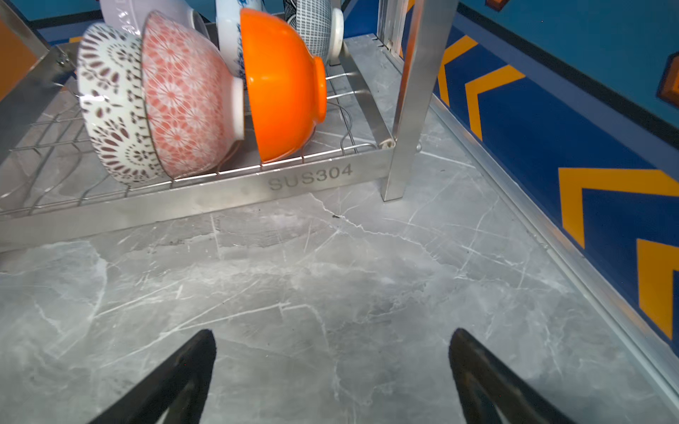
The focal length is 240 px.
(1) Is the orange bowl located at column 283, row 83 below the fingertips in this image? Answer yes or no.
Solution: no
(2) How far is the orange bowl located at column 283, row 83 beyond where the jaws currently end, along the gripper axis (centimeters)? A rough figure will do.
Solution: 12 centimeters
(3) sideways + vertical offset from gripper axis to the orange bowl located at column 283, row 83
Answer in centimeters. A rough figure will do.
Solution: left 3 centimeters, up 9 centimeters
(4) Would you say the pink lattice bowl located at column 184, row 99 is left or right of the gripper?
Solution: left
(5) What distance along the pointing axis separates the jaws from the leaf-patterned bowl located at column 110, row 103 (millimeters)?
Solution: 99 millimeters
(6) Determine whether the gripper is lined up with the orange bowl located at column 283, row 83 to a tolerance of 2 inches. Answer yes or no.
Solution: no
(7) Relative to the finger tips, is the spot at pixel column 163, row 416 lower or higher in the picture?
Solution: lower
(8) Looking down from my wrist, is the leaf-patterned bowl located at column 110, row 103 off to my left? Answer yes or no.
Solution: yes
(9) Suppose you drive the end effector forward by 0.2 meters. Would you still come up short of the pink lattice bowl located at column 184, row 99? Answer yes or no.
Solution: no
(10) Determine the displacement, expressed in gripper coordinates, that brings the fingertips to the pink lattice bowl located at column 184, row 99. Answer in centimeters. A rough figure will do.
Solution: left 10 centimeters, up 8 centimeters, forward 10 centimeters
